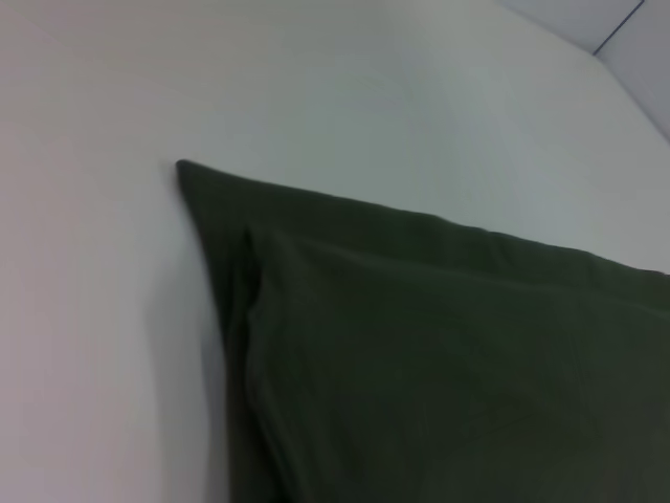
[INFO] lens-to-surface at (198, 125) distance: 38 cm
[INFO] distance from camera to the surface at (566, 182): 64 cm
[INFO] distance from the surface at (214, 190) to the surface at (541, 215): 32 cm
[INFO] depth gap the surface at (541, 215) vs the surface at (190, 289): 26 cm
